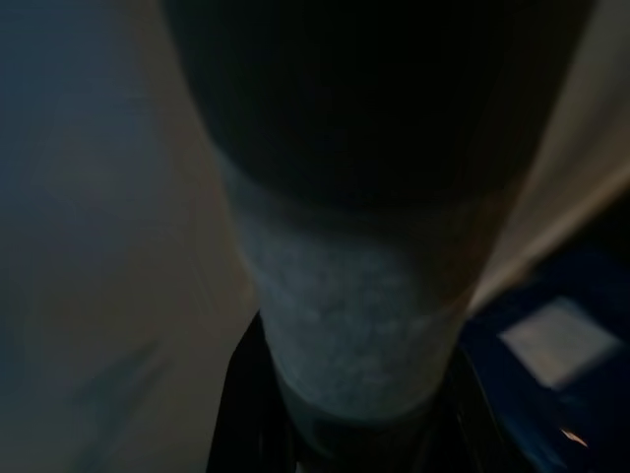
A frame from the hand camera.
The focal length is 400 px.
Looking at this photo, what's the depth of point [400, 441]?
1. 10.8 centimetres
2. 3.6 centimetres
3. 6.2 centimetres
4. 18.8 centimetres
3
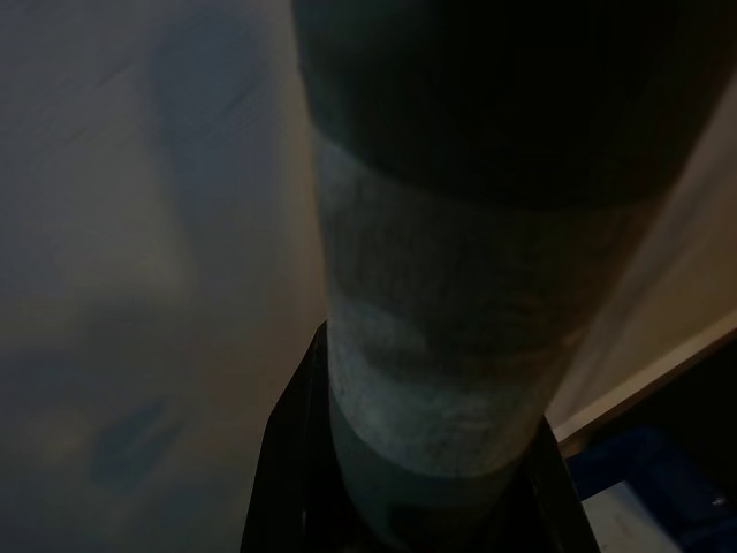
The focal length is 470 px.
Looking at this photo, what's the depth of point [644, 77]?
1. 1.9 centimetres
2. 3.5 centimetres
2
